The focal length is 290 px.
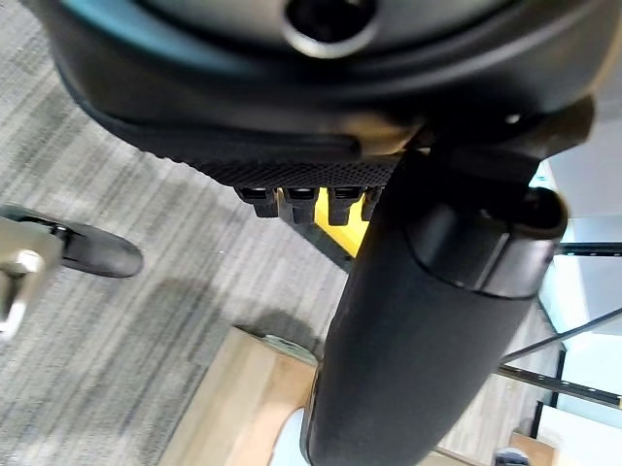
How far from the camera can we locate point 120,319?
47.9 centimetres

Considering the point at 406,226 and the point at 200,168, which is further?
the point at 200,168

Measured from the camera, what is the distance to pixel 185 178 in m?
0.533

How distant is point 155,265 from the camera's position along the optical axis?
1.663 feet

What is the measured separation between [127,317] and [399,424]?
0.537m

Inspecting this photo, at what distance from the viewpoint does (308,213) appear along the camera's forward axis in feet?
0.572

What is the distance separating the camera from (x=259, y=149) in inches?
2.40

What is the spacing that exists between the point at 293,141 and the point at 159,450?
0.650 metres

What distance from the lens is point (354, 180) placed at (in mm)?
89

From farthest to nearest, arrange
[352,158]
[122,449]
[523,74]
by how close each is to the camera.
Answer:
[122,449] > [352,158] > [523,74]

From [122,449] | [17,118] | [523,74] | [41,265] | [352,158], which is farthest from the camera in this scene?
[122,449]

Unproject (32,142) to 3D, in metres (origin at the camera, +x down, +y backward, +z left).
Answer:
(-0.151, -0.414, 0.416)

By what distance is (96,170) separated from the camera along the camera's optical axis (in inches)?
18.01

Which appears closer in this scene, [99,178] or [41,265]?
[41,265]

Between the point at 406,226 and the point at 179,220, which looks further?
the point at 179,220

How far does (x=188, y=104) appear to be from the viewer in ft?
0.168

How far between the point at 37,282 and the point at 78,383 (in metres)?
0.305

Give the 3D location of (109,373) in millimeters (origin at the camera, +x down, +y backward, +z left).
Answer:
(201, -471, 342)

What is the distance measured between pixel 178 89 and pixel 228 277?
0.566 metres

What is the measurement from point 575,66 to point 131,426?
655 millimetres

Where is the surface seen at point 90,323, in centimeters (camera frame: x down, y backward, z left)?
(11.9, -45.7, 36.1)

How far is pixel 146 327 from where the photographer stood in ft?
1.635

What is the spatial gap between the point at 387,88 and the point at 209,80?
0.028 m
